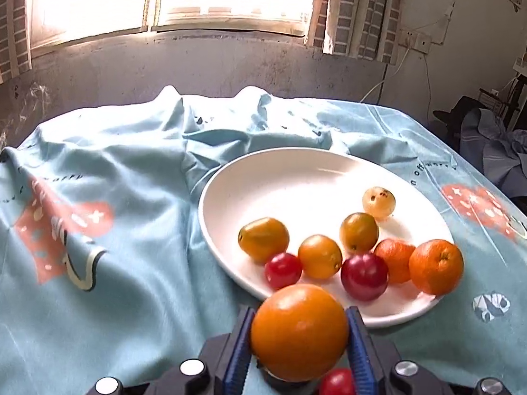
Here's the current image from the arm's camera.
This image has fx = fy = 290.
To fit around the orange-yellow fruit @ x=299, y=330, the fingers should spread 3.7 centimetres.
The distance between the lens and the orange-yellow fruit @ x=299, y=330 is 9.8 centimetres.
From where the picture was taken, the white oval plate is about 34.5 centimetres away.
